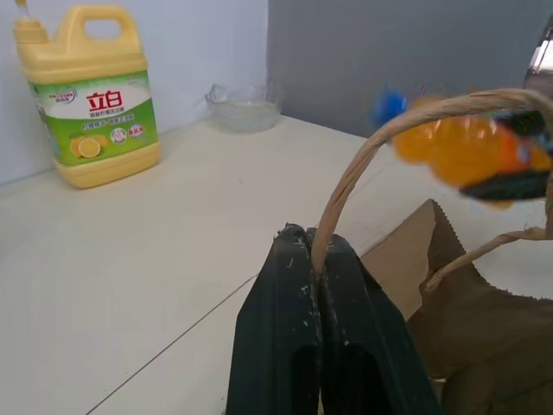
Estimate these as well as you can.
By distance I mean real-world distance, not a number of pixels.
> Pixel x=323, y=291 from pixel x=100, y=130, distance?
49.8 cm
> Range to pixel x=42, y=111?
44.6 cm
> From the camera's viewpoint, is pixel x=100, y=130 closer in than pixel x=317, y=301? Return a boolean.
false
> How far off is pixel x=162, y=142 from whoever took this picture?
64.9 cm
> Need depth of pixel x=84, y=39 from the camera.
43.1 cm
